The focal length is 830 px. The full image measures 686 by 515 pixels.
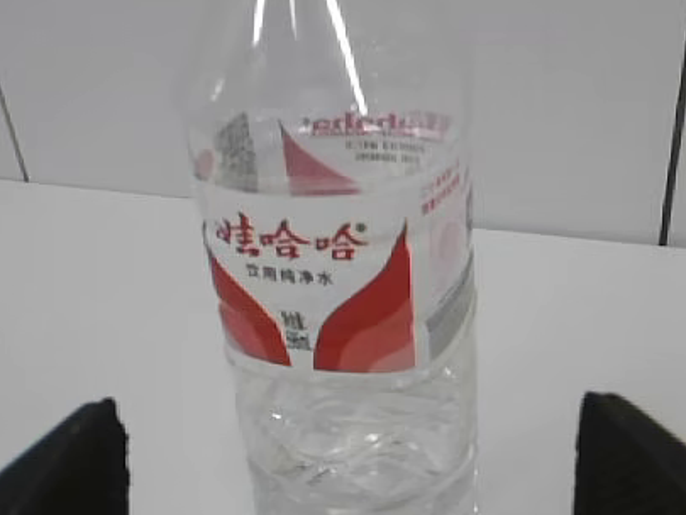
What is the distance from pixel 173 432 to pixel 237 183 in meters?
0.202

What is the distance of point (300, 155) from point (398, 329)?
0.144 feet

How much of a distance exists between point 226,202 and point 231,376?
0.212m

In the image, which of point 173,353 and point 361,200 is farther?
point 173,353

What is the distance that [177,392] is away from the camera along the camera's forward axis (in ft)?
1.197

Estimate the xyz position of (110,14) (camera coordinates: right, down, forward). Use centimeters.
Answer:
(-12.8, -13.4, 46.7)

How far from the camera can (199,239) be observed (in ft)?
1.582

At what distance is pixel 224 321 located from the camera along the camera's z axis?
19.5cm

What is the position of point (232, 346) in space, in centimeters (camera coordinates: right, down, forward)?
(-2.6, 2.1, 19.7)

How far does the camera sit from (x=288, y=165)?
6.41 inches

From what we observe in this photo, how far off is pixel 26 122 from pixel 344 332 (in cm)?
42.3

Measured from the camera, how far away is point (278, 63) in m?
0.445

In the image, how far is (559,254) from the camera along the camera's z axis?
42.9cm

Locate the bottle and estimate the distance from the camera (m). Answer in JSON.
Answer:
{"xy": [343, 412], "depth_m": 0.192}

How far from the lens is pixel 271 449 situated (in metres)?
0.209

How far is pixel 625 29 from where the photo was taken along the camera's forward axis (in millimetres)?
371

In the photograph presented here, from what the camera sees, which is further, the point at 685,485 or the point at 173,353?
the point at 173,353

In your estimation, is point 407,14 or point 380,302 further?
point 407,14
